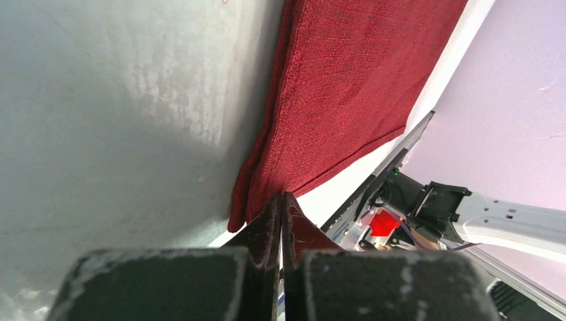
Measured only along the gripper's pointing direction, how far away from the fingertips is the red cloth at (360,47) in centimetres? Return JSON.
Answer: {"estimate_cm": 4.7}
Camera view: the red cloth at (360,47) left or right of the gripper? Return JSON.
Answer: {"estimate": "right"}
